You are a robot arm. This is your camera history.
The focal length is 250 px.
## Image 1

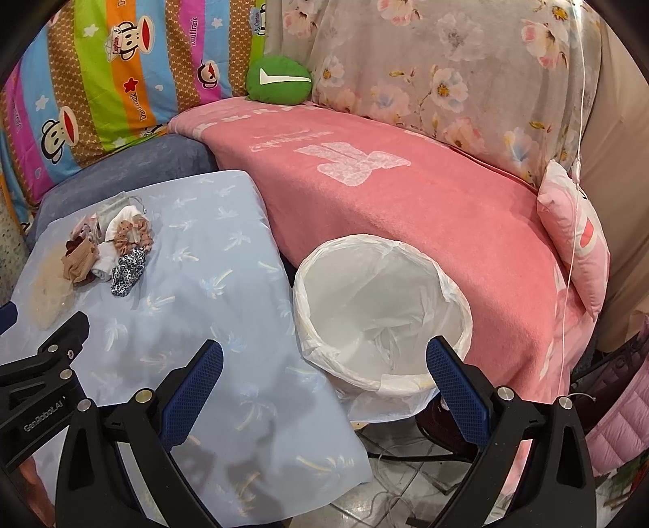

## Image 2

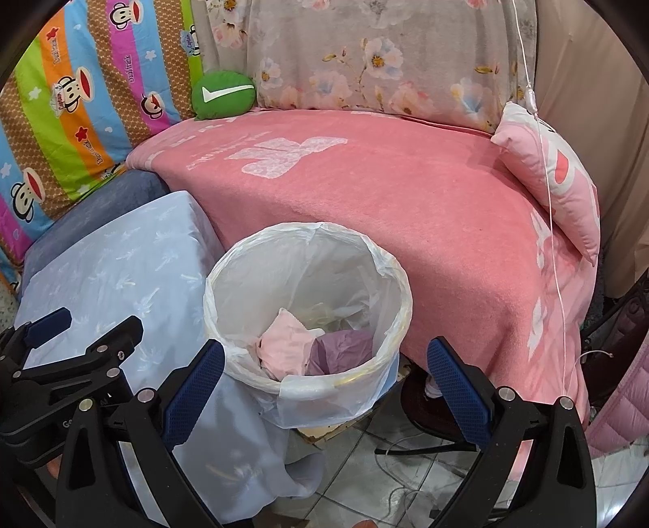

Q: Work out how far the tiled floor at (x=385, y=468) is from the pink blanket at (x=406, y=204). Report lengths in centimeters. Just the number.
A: 84.5
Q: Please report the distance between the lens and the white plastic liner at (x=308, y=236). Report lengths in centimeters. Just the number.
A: 36.7
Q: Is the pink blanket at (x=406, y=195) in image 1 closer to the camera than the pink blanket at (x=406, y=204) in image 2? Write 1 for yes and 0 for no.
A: 0
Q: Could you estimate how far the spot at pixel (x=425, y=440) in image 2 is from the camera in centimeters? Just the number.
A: 71.1
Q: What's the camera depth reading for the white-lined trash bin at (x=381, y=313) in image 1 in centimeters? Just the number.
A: 48.2
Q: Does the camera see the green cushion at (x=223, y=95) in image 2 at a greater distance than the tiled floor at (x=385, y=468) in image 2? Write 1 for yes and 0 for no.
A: 1
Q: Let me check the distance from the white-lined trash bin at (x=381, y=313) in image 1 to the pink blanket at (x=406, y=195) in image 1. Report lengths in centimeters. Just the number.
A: 24.0
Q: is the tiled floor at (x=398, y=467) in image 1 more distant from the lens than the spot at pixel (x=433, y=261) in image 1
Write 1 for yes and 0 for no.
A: 1
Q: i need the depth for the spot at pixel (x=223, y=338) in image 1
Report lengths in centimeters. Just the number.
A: 26.6
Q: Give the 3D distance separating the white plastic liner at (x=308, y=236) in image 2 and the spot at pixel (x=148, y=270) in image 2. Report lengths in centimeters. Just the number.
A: 27.2
